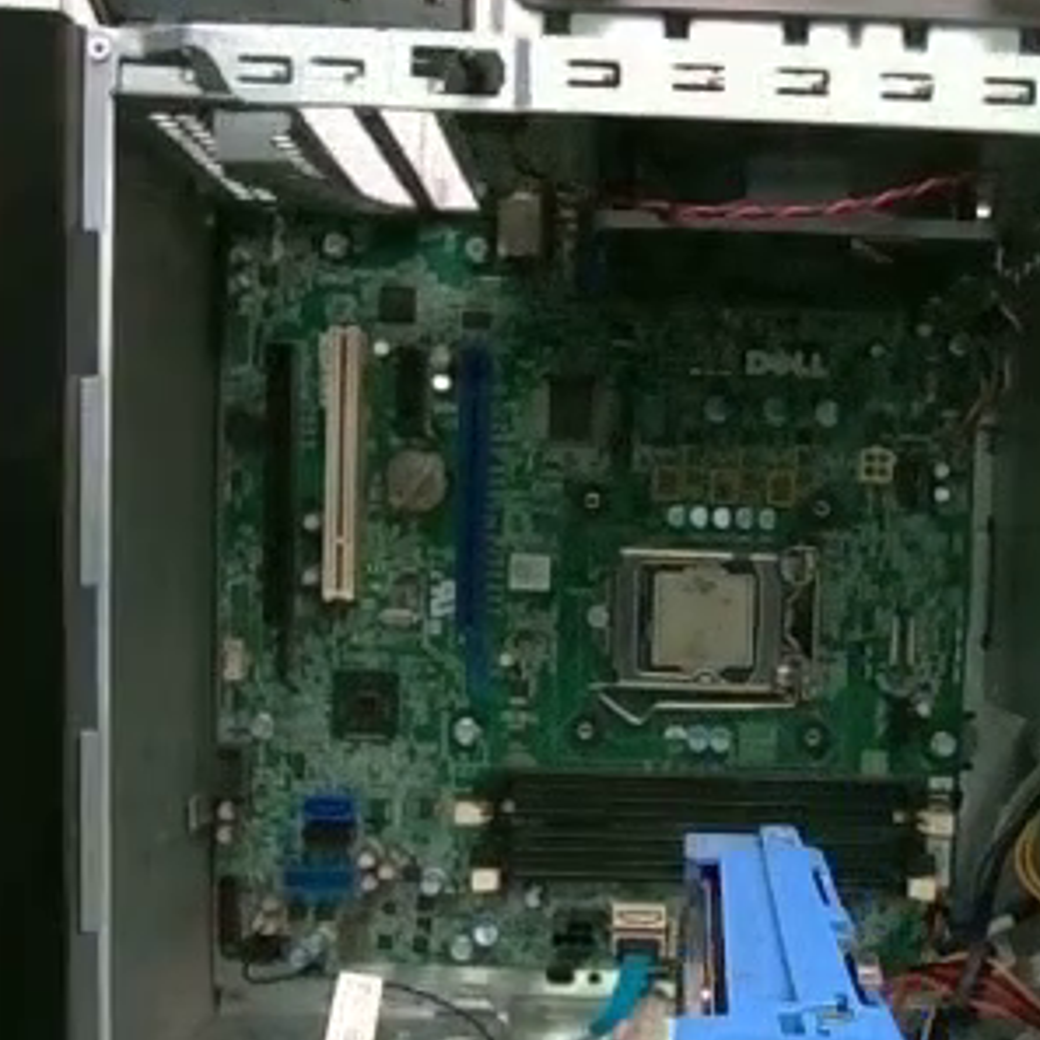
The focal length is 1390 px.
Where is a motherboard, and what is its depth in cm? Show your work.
Position in the image: (600, 558)
Endpoints: (221, 584), (966, 609)
Apparent span = sqrt((966 - 221)^2 + (609 - 584)^2) = 745 px
True span: about 24.1 cm
Depth = focal length * true span / apparent span = 1390 * 24.1 / 745 = 45.0 cm
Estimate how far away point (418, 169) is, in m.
0.388
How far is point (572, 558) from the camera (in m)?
0.448
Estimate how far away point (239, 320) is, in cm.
44.0
